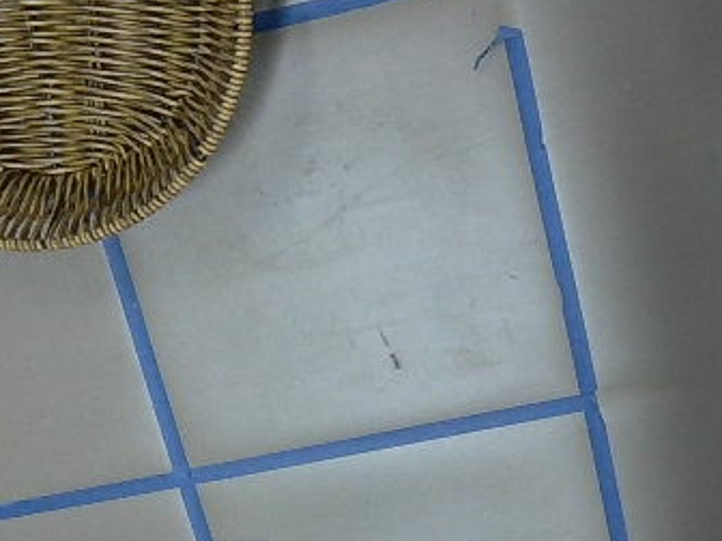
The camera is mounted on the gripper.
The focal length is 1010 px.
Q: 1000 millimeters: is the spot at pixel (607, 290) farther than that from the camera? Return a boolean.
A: false
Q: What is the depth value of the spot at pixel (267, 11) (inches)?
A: 20.5
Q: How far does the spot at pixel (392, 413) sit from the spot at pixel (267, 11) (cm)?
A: 22.7
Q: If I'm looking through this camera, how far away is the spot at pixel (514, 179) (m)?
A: 0.519
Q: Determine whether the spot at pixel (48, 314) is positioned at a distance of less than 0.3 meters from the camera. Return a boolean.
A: false
